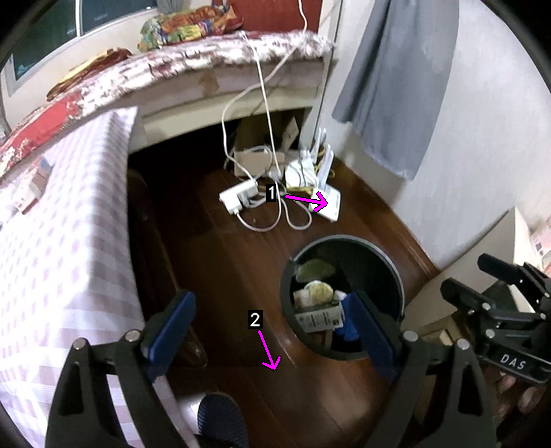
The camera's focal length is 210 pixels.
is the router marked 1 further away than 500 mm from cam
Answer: Yes
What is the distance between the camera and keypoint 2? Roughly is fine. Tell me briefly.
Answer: Looks like 457 mm.
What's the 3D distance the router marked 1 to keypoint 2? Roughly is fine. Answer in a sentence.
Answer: That's roughly 553 mm.
